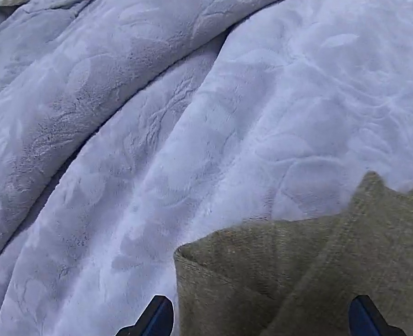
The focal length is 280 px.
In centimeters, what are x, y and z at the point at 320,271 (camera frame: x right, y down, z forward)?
(5.4, 4.8, 11.8)

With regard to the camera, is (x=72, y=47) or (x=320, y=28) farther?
(x=72, y=47)

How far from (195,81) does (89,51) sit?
96 millimetres

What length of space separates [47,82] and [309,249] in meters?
0.24

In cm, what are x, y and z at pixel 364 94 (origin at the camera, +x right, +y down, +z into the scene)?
(9.6, -5.2, 15.4)

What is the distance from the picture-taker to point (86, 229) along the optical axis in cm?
20.9

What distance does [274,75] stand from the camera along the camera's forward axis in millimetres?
192

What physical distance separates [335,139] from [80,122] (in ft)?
0.63

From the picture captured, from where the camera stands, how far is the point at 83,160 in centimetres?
21.9

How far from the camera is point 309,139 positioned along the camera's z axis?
0.16 metres

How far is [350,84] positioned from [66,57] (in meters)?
0.23

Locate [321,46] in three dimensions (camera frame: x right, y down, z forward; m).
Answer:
(0.078, -0.094, 0.182)

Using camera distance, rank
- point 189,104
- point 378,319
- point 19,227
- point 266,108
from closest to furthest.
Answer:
point 378,319 → point 266,108 → point 189,104 → point 19,227

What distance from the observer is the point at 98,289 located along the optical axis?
185 mm

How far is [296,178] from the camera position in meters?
0.15

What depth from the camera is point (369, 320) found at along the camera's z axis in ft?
0.25

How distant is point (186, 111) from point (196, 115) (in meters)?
0.01

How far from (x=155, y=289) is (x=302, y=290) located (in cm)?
9.5

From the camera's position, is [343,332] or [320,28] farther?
[320,28]

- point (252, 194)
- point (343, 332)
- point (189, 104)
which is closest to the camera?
point (343, 332)

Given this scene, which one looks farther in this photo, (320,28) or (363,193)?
(320,28)

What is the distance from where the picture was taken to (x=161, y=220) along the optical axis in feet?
0.59

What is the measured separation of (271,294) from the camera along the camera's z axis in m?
0.13
